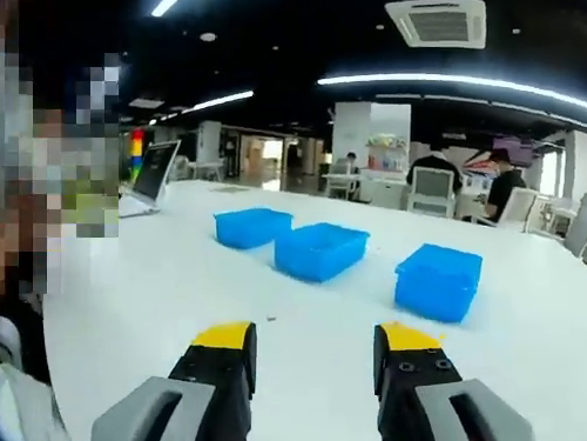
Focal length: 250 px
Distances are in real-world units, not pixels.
**Question:** Estimate the distance that separates point (418, 55) and point (225, 139). Reply in plain English.
**Answer:** As the crow flies, point (418, 55) to point (225, 139) is 379.3 cm.

**Question:** Point (249, 289) and point (268, 419): distance? Reply in plain English.
**Answer:** Point (249, 289) and point (268, 419) are 22.3 cm apart.

**Question:** What's the camera's distance to point (418, 55)? Reply in plain English.
**Answer:** Seen from the camera, point (418, 55) lies at a depth of 238.9 cm.

**Question:** Where along the depth axis is point (184, 107), counting from the camera? Reply in plain English.
**Answer:** The distance between the lens and point (184, 107) is 457.3 cm.

**Question:** i need the depth for point (225, 139)
Reply in plain English.
**Answer:** The estimated depth of point (225, 139) from the camera is 470.4 cm.

**Question:** What's the range from the camera to point (117, 248)? Reply in plain English.
**Answer:** Along the camera's viewing axis, point (117, 248) is 45.5 cm out.

**Question:** does point (196, 394) sit closer to the lens than point (268, 419) does
Reply YES or NO.
**Answer:** YES

**Question:** does the camera sit more than 21 cm from point (249, 289)
Reply YES or NO.
**Answer:** YES

